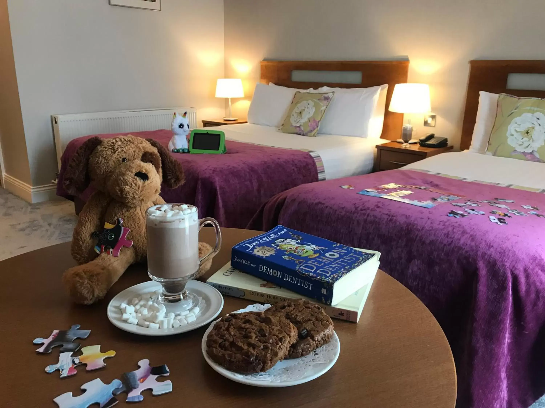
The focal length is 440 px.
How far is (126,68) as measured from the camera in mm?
4039

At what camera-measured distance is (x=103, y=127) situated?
3873 mm

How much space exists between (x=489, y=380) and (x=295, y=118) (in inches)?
103

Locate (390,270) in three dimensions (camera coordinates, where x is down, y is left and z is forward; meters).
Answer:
(0.23, -0.41, 1.53)

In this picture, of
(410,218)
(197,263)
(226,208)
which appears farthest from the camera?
(226,208)

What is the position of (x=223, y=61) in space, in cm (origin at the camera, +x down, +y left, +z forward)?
(-156, 54, 480)

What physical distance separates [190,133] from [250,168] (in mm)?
624

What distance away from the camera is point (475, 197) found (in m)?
1.81

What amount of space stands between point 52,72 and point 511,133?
339 cm

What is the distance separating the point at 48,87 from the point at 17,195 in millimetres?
1018

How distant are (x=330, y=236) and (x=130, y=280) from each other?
35.2 inches

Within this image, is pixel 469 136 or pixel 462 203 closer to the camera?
pixel 462 203

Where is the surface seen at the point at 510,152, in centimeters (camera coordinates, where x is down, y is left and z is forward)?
(-30, -138, 256)

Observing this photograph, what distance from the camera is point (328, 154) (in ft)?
9.61

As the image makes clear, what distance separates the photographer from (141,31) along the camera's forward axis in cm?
407

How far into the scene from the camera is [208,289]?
3.10ft

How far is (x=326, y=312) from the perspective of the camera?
877 mm

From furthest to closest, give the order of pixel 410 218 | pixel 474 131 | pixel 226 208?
pixel 474 131 > pixel 226 208 > pixel 410 218

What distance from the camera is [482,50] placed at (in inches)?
117

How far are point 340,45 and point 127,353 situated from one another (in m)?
3.51

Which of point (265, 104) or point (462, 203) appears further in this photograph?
point (265, 104)

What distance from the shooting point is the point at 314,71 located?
3.96 meters
